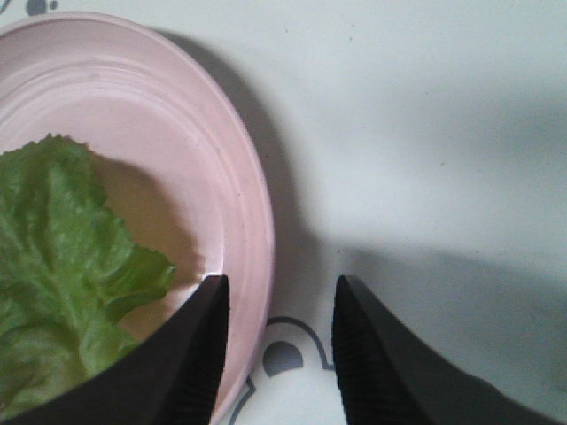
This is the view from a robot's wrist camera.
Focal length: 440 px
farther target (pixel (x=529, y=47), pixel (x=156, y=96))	pixel (x=156, y=96)
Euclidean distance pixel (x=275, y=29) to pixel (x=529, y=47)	9.9 centimetres
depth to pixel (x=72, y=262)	17.6 centimetres
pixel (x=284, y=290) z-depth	18.1 centimetres
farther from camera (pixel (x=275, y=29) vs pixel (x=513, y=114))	pixel (x=275, y=29)
